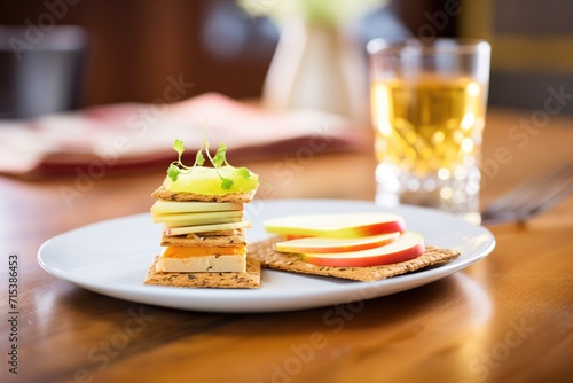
Seen from the camera, the glass of juice located at 430,122 lies at a depth of 78.3 centimetres.
Seen from the camera, the white plate located at 138,248 lies at a depth of 60.7 centimetres.
Seen from the camera, the rye cracker located at 347,272 lies at a depth of 53.5 centimetres.
Seen from the camera, the white vase located at 318,71 lies at a depth of 116.4 centimetres.
Seen from the camera, the stacked cracker sandwich located at 204,225 lies at a depth of 54.7 centimetres.
Seen from the camera, the surface at 414,245 lies at a depth of 55.4 centimetres.
Looking at the surface at 441,123 and the surface at 409,249, what sits nearer the lens is the surface at 409,249.
